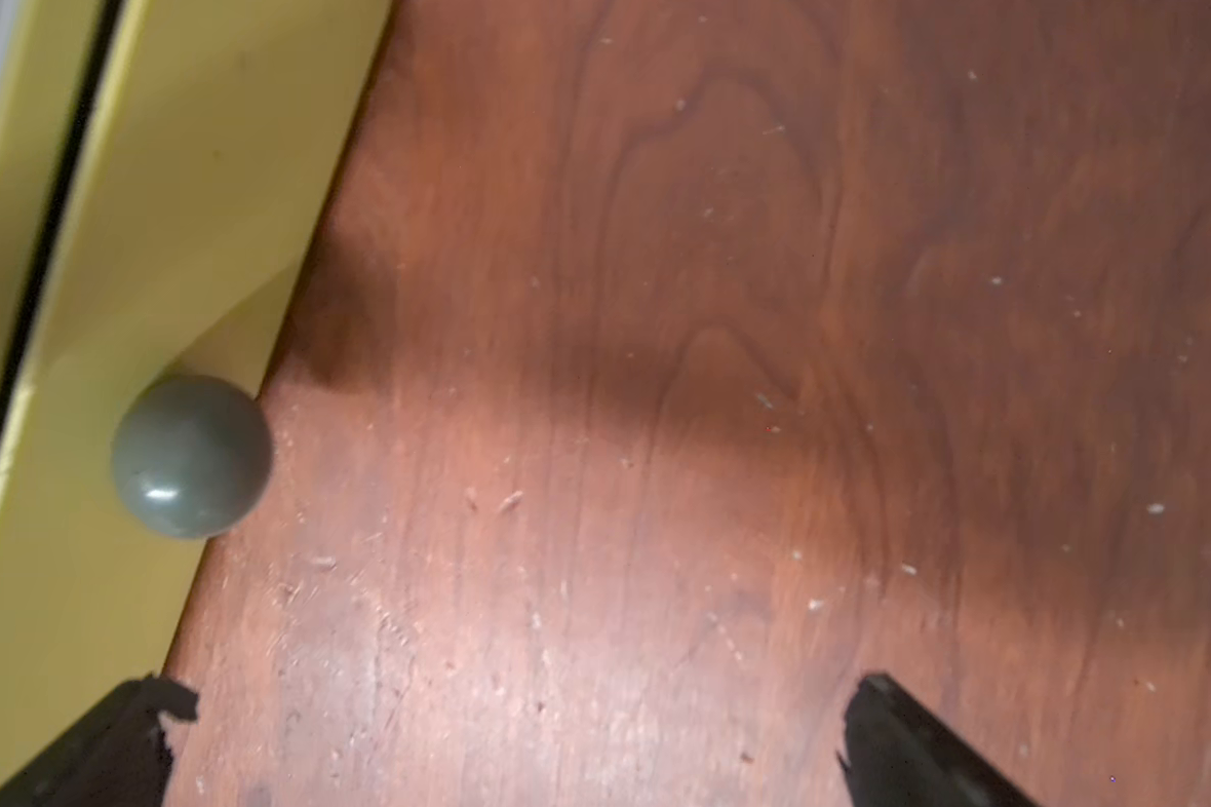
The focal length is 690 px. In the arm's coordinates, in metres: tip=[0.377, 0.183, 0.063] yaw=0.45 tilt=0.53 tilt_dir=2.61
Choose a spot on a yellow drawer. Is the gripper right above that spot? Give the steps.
Yellow drawer: pixel (197, 95)
Where the gripper would land: (588, 584)
Error right in the picture ≈ -0.055 m
Error up in the picture ≈ 0.084 m
Picture right, in the arm's axes = (cos(yaw), sin(yaw)) = (cos(0.45), sin(0.45)) = (0.900, 0.435)
Picture up, in the arm's axes = (-sin(yaw), cos(yaw)) = (-0.435, 0.900)
Move = error right × picture right + error up × picture up = -0.055 × (0.900, 0.435) + 0.084 × (-0.435, 0.900) = (-0.086, 0.052) m
Target = tip + move = (0.377, 0.183) + (-0.086, 0.052) = (0.291, 0.235) m
Distance to move = √((-0.086)² + 0.052²) = 0.100 m
Lined up (within 0.02 m)? 0.100 ≥ 0.02, so no
